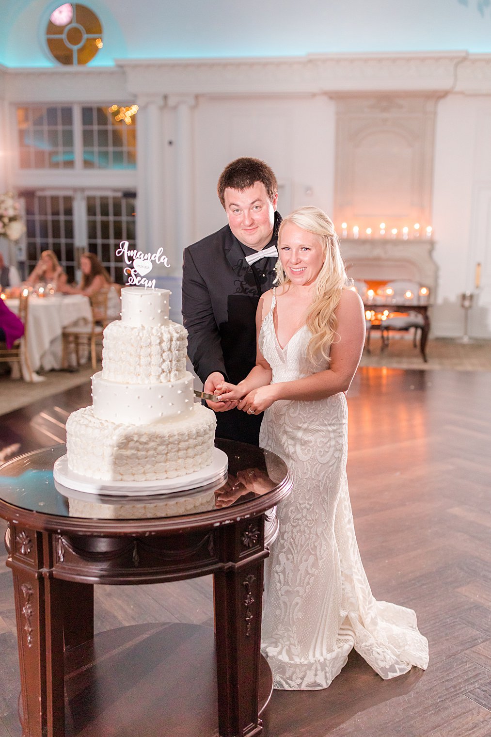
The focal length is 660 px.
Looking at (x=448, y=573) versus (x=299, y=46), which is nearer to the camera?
(x=448, y=573)

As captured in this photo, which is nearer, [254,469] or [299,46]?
[254,469]

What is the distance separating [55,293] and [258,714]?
8061 millimetres

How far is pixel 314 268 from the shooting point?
7.80 feet

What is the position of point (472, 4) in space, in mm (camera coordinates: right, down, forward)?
(4080, -6537, 11859)

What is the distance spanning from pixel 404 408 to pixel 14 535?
5626 millimetres

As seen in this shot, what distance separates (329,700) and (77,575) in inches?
46.3

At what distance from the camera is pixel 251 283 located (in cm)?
292

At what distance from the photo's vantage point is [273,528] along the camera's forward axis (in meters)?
2.08

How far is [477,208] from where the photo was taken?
12.1 m

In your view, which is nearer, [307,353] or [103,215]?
[307,353]

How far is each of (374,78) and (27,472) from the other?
11.2 metres

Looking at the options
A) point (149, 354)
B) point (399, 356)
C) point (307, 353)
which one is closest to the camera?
point (149, 354)

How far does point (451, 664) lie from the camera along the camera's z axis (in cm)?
260

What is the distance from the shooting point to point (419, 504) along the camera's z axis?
4.30 metres

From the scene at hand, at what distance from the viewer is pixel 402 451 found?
18.0ft

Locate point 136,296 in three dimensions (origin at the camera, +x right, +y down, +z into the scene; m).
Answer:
(-0.32, -0.21, 1.93)

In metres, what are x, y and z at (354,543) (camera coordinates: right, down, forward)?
(0.44, 0.71, 2.69)

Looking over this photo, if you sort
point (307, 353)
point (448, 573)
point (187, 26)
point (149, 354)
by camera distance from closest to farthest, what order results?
point (149, 354) → point (307, 353) → point (448, 573) → point (187, 26)

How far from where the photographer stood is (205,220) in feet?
41.7

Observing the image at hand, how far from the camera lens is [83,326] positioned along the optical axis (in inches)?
346

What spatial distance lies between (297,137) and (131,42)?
3607mm

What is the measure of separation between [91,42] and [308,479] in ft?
41.3
